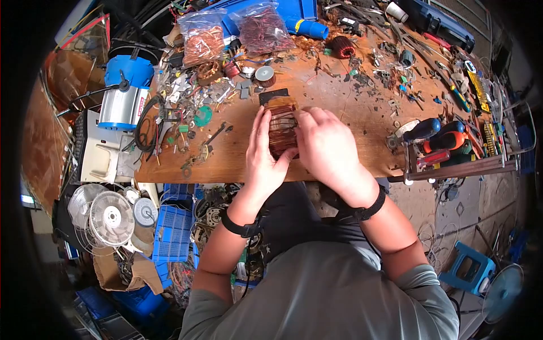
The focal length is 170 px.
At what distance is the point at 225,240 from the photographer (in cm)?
31.6

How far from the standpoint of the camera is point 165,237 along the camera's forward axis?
34.72 inches

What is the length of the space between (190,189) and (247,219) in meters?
1.029

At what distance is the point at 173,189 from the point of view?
97.8cm

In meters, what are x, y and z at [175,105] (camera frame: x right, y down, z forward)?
(-0.403, -0.233, 0.515)

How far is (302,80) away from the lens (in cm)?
44.3

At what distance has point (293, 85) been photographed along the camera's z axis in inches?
17.63

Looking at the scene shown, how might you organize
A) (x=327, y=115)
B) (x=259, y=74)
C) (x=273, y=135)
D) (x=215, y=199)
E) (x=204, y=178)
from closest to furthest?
(x=327, y=115)
(x=273, y=135)
(x=259, y=74)
(x=204, y=178)
(x=215, y=199)

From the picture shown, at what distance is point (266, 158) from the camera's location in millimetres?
296

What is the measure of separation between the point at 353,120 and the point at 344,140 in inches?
8.92

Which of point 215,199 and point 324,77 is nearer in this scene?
point 324,77

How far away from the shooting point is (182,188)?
3.568ft

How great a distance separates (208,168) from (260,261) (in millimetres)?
502

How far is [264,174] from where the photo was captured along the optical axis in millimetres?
301

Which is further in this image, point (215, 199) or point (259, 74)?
point (215, 199)

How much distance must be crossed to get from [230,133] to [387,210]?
0.427 meters

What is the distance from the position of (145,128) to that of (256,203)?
2.040 feet

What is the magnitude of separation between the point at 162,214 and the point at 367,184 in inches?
44.50

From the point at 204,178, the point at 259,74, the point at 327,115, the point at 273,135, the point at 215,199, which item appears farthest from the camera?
the point at 215,199

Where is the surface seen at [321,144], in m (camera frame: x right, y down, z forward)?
(0.048, -0.033, 0.222)

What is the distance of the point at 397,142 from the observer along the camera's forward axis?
38.2 cm

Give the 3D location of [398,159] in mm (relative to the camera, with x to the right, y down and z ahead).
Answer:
(296, -24, 383)
